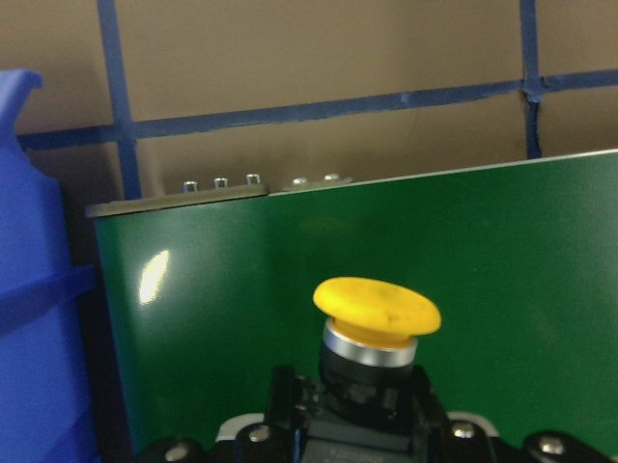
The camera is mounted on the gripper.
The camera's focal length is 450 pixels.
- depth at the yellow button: 5.3 in.
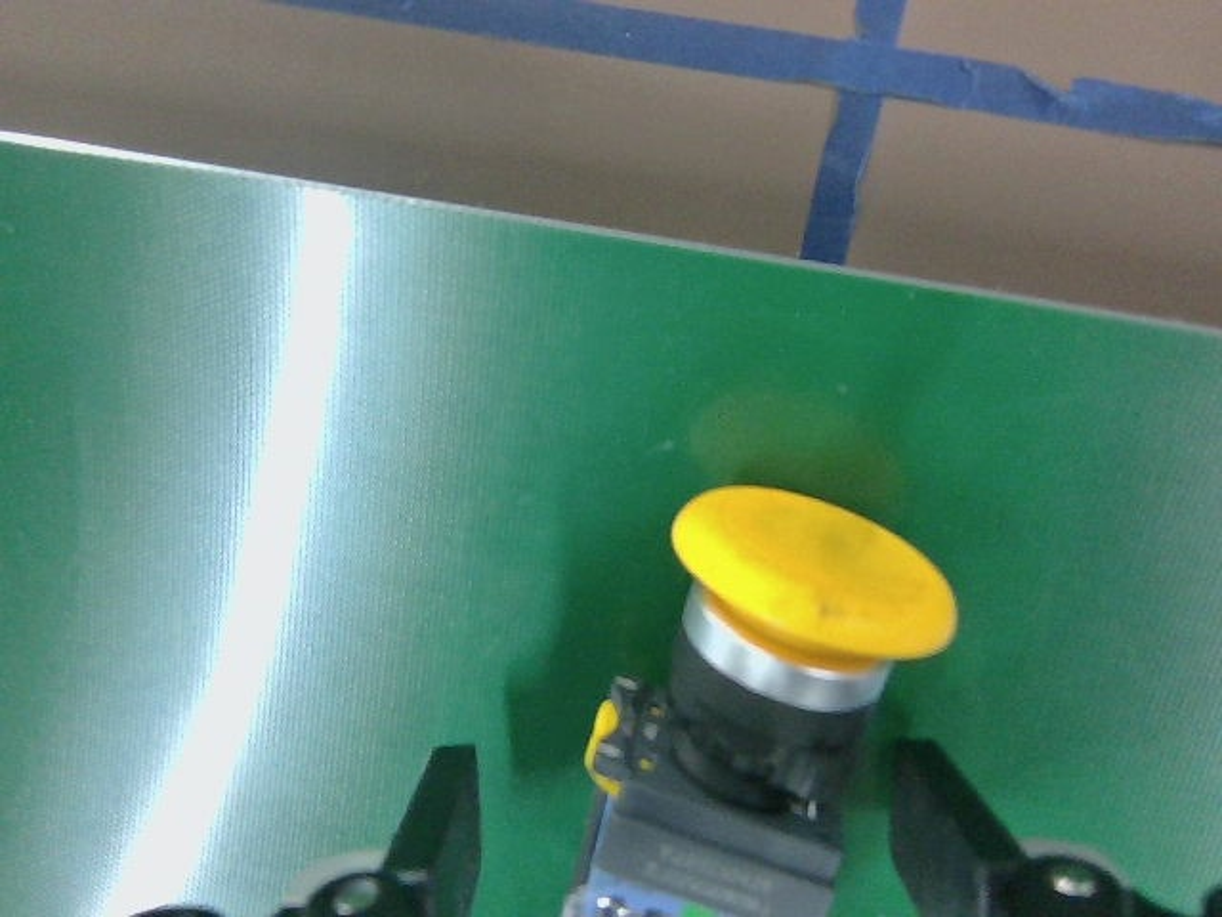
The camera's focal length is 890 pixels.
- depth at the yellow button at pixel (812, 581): 4.9 in.
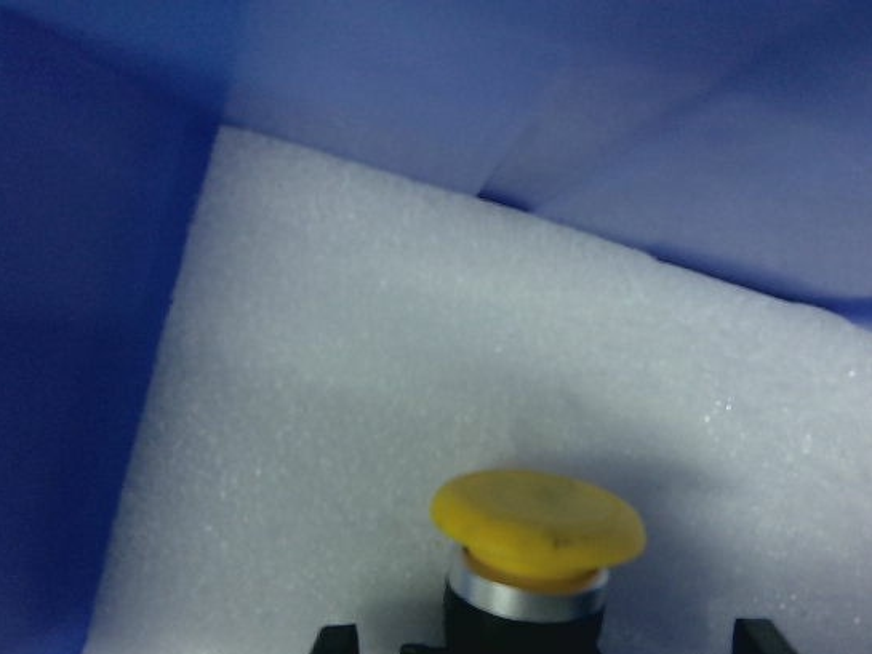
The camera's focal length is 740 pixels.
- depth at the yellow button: 4.9 in.
